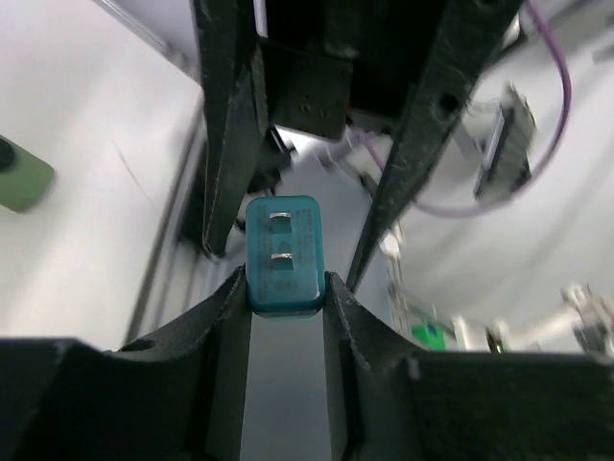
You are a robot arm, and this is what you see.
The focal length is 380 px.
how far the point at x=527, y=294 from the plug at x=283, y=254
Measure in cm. Somewhere around 153.1 cm.
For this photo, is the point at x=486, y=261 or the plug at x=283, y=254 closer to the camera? Looks like the plug at x=283, y=254.
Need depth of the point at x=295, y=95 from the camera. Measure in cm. 17.1 cm.
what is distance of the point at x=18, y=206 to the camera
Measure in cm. It's about 34.4 cm away.
